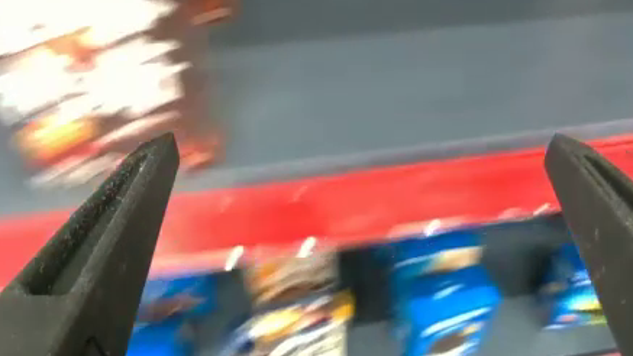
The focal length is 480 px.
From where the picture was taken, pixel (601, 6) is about 37 cm away.
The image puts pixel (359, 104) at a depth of 29 cm.
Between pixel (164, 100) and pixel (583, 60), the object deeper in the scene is pixel (583, 60).
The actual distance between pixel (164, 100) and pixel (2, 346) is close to 16 cm.
